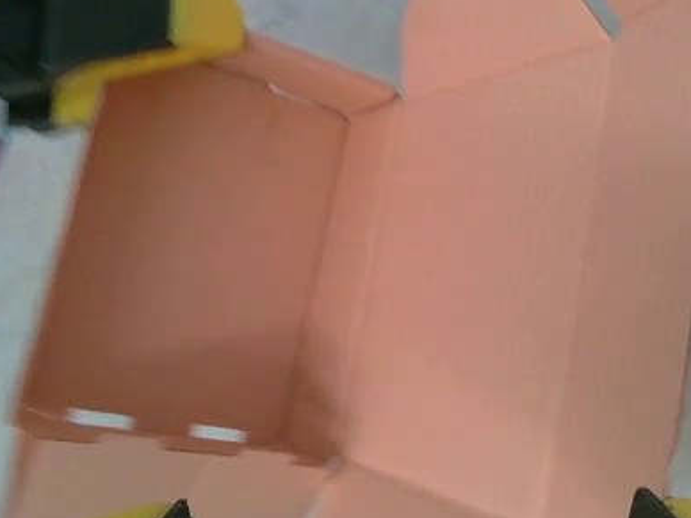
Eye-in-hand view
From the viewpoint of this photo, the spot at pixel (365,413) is 250mm away.
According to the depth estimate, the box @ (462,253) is 231mm from the camera.
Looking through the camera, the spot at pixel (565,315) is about 190mm away.
